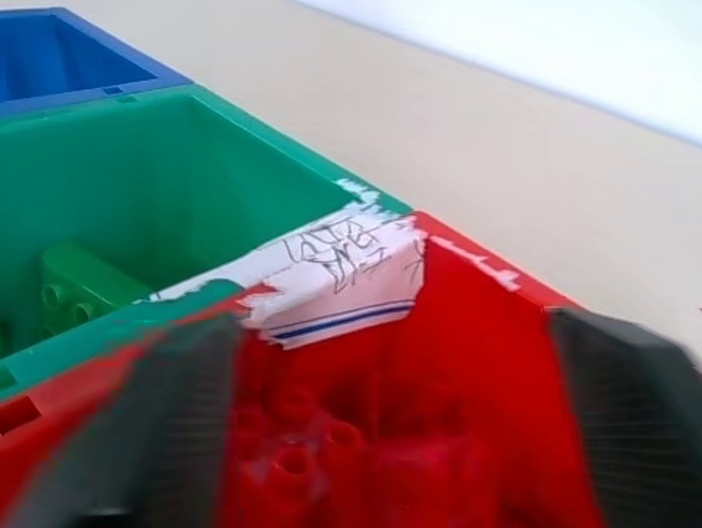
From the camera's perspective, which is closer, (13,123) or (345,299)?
(345,299)

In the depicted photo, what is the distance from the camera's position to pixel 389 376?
17.7 centimetres

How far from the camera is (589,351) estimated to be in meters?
0.09

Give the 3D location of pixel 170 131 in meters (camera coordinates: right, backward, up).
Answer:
(-0.070, -0.231, 0.052)

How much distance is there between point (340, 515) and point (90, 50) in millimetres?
256

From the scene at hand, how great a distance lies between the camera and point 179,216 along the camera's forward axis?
0.25 metres

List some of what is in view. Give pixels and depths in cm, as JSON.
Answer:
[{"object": "torn white label", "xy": [339, 275], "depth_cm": 14.9}]

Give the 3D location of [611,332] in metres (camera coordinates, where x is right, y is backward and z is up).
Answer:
(0.037, -0.081, -0.010)

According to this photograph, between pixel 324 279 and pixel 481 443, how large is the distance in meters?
0.06

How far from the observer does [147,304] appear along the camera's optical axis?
0.434 feet

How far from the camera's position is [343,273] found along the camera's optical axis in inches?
5.87

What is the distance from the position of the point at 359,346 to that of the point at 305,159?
72 millimetres

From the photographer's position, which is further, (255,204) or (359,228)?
(255,204)

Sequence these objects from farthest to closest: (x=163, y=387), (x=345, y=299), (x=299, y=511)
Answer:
(x=345, y=299) → (x=299, y=511) → (x=163, y=387)

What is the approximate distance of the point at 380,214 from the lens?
6.85 inches

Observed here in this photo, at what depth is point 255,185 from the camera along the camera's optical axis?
218 millimetres

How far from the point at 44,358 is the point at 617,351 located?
4.15 inches

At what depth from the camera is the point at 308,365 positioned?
15.3 cm
